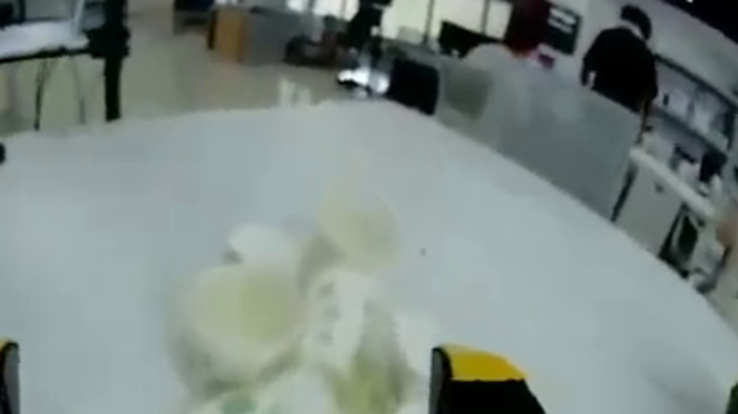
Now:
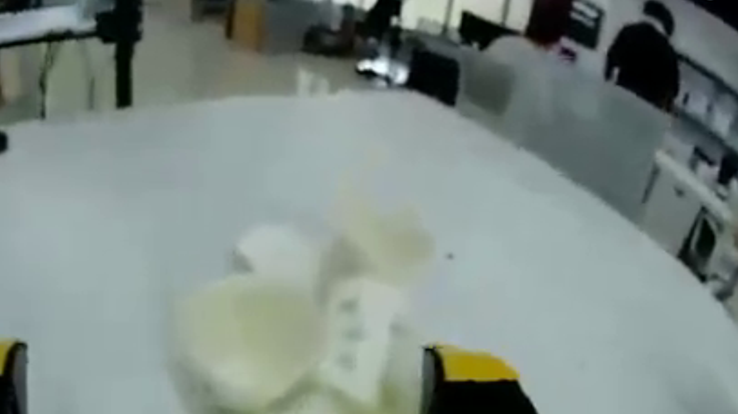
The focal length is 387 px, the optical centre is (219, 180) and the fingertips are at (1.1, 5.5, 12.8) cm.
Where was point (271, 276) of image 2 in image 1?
[258, 267]
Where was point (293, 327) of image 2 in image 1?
[278, 308]
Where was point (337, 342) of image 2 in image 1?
[317, 321]
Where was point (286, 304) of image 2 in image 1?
[272, 288]
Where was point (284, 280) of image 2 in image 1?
[270, 270]
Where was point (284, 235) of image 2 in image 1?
[270, 233]
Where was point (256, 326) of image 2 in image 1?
[247, 307]
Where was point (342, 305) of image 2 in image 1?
[321, 291]
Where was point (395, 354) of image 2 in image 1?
[368, 331]
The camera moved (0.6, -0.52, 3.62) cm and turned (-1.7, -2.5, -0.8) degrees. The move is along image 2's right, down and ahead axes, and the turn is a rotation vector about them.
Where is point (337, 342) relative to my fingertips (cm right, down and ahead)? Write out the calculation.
In image 1: (317, 321)
Lens distortion: too large to triangulate
Estimated depth ≈ 20.2 cm
Right of the camera ≈ 6.8 cm
Down from the camera ≈ 9.3 cm
From the fingertips = (right, down, depth) - fingertips = (6.8, 9.3, 20.2) - (1.1, 5.5, 12.8) = (5.7, 3.8, 7.4) cm
Would closing now pinch that exact spot? no
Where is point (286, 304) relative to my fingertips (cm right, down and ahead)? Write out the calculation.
In image 1: (272, 288)
Lens distortion: small
Without the rotation = (272, 288) rotated by (1.7, 2.5, 0.8) degrees = (287, 277)
Parallax in y = 277 - 304 = -27 px
Pixels from centre = 277 - 180 = 97 px
Depth = (focal length * move down - pixels from centre * move ahead) / parallax = (387 * (-0.52) - 97 * 3.62) / (-27) = (-201.24 - 351.14) / (-27) = -552.38 / (-27) = 20.5 cm
Right of the camera ≈ 3.7 cm
Down from the camera ≈ 6.8 cm
From the fingertips = (right, down, depth) - fingertips = (3.7, 6.8, 20.5) - (1.1, 5.5, 12.8) = (2.6, 1.3, 7.7) cm
Would closing now pinch that exact spot? no
